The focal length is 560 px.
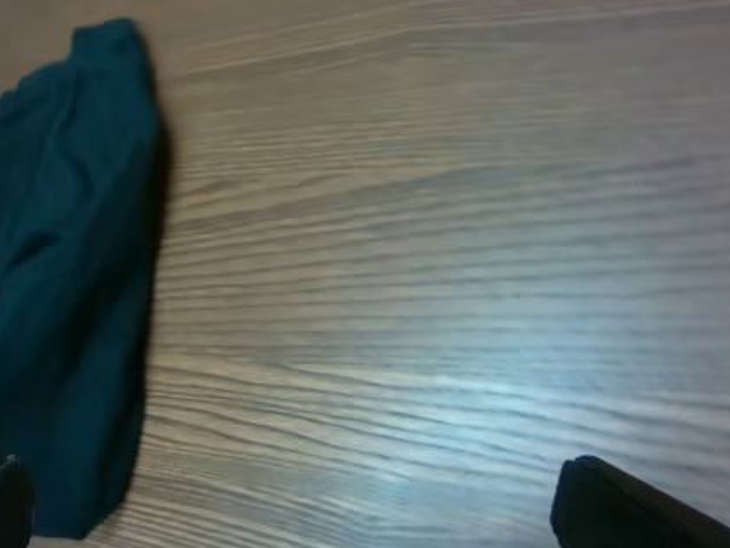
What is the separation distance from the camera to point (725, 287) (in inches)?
10.99

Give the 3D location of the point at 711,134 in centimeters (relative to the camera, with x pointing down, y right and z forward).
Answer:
(-7.0, 17.1, 30.4)

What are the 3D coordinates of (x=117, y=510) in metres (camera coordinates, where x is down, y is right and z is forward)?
(0.141, -0.147, 0.315)

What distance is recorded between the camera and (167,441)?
0.322 metres

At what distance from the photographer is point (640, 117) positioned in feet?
1.035

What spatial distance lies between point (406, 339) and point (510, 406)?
6.1 cm

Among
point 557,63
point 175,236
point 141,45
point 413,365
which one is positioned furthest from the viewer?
point 141,45

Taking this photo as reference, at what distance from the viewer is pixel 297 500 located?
0.293 metres

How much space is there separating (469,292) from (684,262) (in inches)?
3.91

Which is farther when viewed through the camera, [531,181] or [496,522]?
[531,181]

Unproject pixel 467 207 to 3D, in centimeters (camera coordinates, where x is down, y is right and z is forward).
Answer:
(-3.7, 5.5, 32.3)

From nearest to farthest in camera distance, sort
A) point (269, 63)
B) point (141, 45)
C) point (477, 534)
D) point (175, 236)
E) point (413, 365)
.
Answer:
point (477, 534), point (413, 365), point (175, 236), point (269, 63), point (141, 45)

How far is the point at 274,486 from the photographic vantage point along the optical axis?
29.9cm

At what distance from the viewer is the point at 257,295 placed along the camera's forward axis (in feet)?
1.110

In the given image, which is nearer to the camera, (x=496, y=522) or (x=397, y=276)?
(x=496, y=522)

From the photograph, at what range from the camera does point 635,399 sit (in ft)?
0.895

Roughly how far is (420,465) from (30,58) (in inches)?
18.84

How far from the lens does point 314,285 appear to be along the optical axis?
33.1 centimetres

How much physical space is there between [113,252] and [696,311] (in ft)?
1.050

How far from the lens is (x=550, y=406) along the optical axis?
11.03 inches

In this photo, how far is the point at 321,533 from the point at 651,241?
219 millimetres

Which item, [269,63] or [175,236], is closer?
[175,236]

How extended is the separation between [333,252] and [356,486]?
131mm
